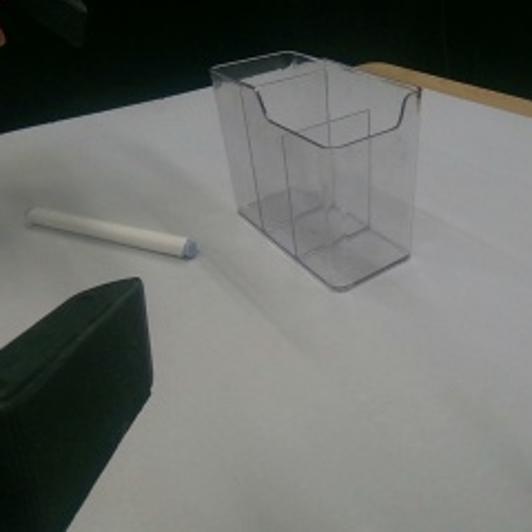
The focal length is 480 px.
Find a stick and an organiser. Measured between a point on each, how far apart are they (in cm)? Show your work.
Stick: pixel (111, 233), depth ≈ 32.2 cm
Organiser: pixel (324, 160), depth ≈ 22.4 cm
Gap across the image ≈ 14.3 cm
Depth gap = 32.2 - 22.4 = 9.8 cm
Distance = √(gap across the image² + depth gap²) = √(14.3² + 9.8²) = 17.3 cm
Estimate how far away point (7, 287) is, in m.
0.29
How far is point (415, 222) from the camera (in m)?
0.33
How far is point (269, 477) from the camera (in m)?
0.18
